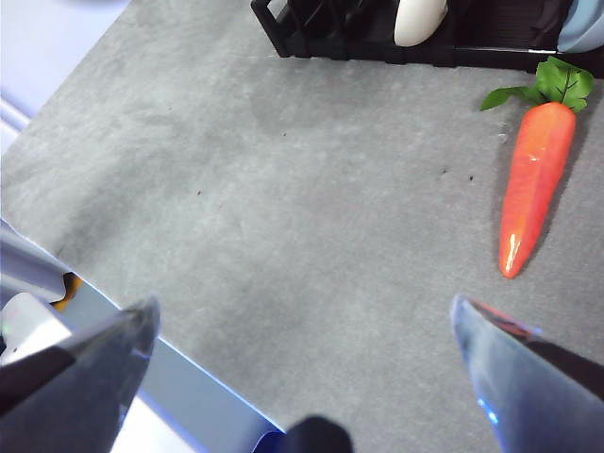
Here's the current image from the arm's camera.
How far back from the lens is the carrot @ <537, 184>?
The depth is 314 millimetres.

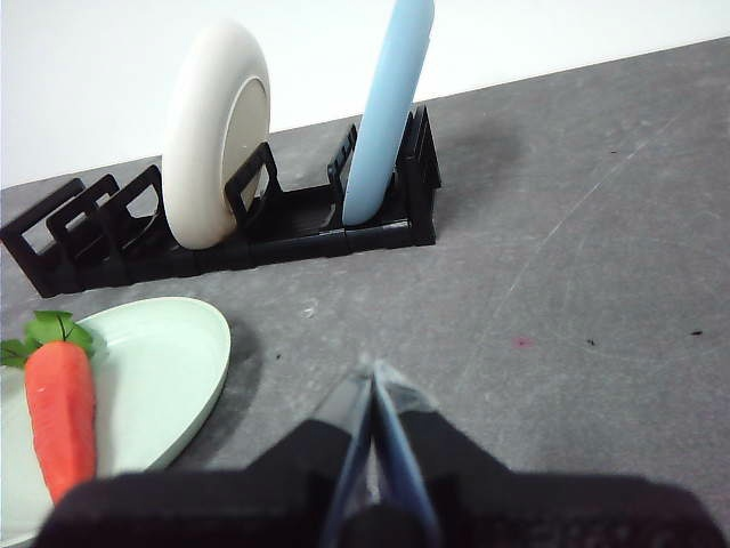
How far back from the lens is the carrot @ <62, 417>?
The depth is 301 millimetres.

